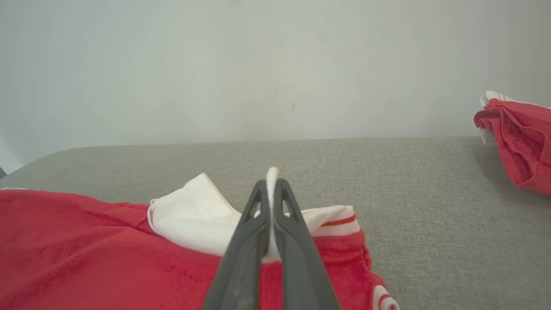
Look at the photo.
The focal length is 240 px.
Question: Where along the depth axis is point x=118, y=20, counting from the camera?
Answer: 52.3 centimetres

Question: nearer the camera? point x=33, y=132 or point x=428, y=280
Answer: point x=428, y=280

Question: How far is point x=104, y=249 from me, looking through this camera?
Answer: 19.8 centimetres

Question: Looking at this photo, would you say point x=147, y=272 is nearer to the camera than point x=214, y=25?
Answer: yes

Question: what's the real distance point x=104, y=249 to point x=428, y=280
Answer: 25.2 centimetres

Question: Give an estimate of the distance between point x=292, y=91 and point x=118, y=20.
Answer: 39.3 centimetres

